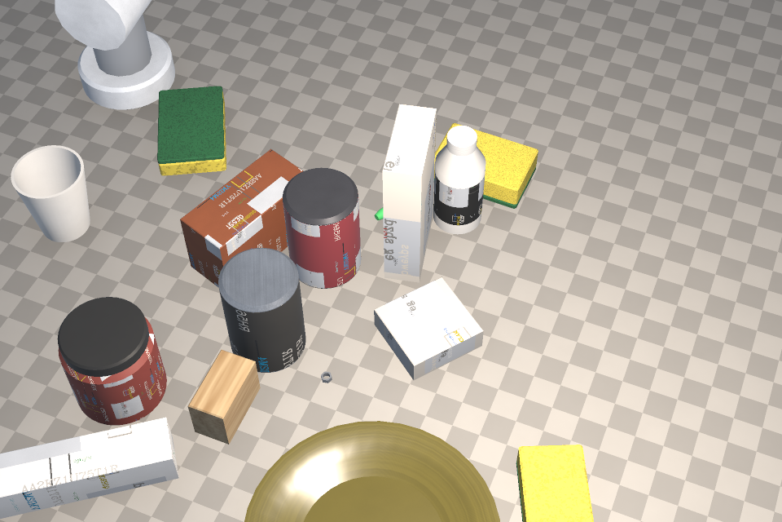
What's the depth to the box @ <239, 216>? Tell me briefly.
About 1143 mm from the camera.
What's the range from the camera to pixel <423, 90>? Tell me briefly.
Around 1363 mm.
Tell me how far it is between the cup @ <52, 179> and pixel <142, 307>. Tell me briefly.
Estimated: 178 mm.
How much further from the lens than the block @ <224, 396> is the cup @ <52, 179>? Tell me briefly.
by 174 mm
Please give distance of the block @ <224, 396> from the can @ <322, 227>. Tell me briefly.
approx 186 mm
